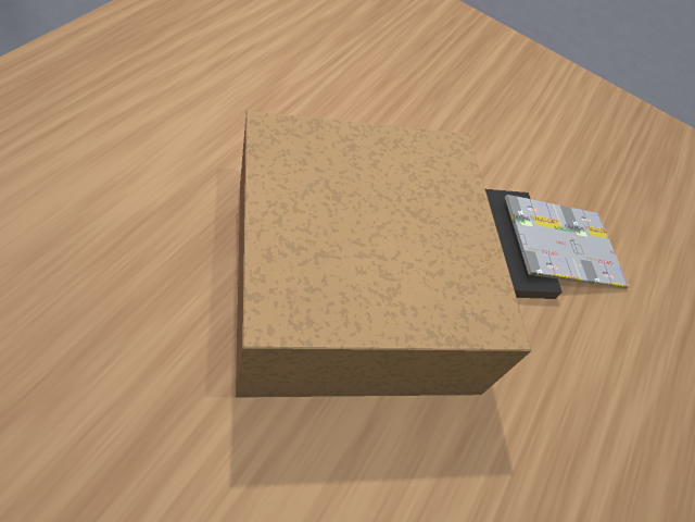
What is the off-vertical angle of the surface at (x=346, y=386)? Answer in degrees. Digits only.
0
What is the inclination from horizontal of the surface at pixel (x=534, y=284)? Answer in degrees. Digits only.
0
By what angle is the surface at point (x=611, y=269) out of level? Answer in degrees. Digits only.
9
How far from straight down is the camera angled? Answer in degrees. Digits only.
36
